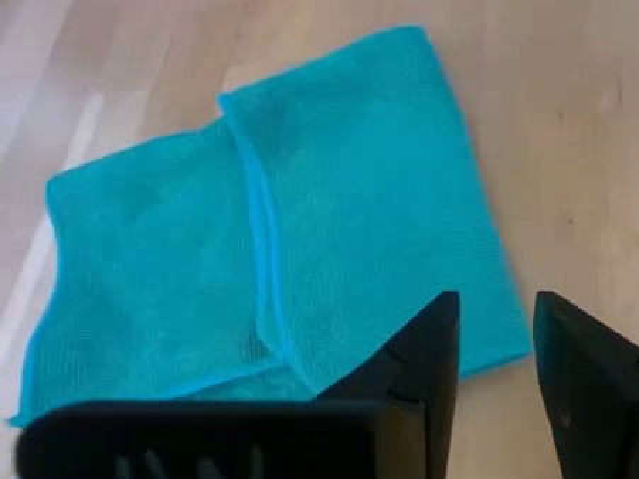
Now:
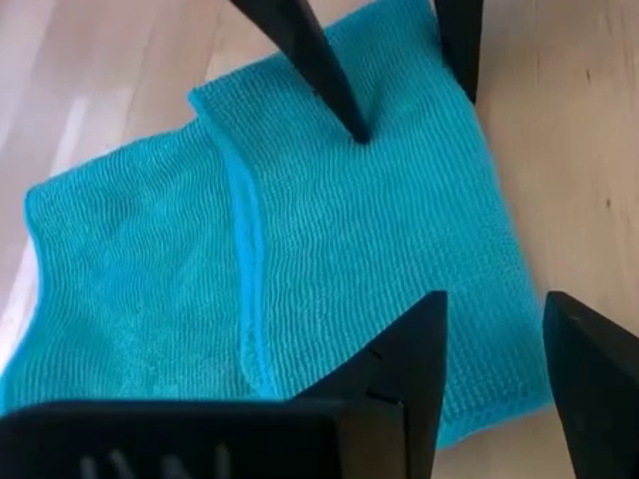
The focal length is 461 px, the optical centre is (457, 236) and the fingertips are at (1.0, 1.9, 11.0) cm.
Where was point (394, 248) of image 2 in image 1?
[399, 238]
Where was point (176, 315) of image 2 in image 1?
[195, 292]
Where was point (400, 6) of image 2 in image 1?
[404, 37]
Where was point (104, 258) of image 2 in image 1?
[124, 242]
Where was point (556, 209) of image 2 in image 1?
[529, 222]
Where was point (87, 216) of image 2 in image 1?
[108, 203]
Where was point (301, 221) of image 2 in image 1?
[313, 214]
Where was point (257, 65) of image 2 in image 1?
[280, 77]
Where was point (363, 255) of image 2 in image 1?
[370, 243]
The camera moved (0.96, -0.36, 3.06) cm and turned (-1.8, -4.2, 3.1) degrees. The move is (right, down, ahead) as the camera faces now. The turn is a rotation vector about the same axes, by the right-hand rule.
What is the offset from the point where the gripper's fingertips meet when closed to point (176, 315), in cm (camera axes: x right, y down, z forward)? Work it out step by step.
In image 1: (195, 292)
Lens distortion: small
With the camera's turn undone = (195, 292) rotated by (1.8, 4.2, -3.1) degrees = (242, 288)
Disparity in x = 242 − 176 = 66 px
Pixels from centre = 242 − 457 = -215 px
Depth = (focal length × move right − pixels from centre × move ahead) / disparity = (461 × 0.96 − (-215) × 3.06) / 66 = (442.56 − (-657.9)) / 66 = 1100.46 / 66 = 16.7 cm
Right of the camera = (x − centre x) × depth / focal length = (176 − 457) × 16.7 / 461 = -10.2 cm
Down from the camera = (y − centre y) × depth / focal length = (315 − 236) × 16.7 / 461 = 2.9 cm
From the fingertips = (right, down, depth) − fingertips = (-10.2, 2.9, 16.7) − (1.0, 1.9, 11.0) = (-11.2, 1.0, 5.7) cm
Between the fingers? no
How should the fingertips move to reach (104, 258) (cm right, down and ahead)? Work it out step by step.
In image 1: (124, 242)
Lens distortion: small
With the camera's turn undone = (124, 242) rotated by (1.8, 4.2, -3.1) degrees = (173, 244)
Disparity in x = 173 − 104 = 69 px
Pixels from centre = 173 − 457 = -284 px
Depth = (focal length × move right − pixels from centre × move ahead) / disparity = (461 × 0.96 − (-284) × 3.06) / 69 = (442.56 − (-869.04)) / 69 = 1311.6 / 69 = 19.0 cm
Right of the camera ≈ -14.8 cm
Down from the camera ≈ 0.9 cm
From the fingertips = (right, down, depth) − fingertips = (-14.8, 0.9, 19.0) − (1.0, 1.9, 11.0) = (-15.8, -1.0, 8.0) cm
Between the fingers? no
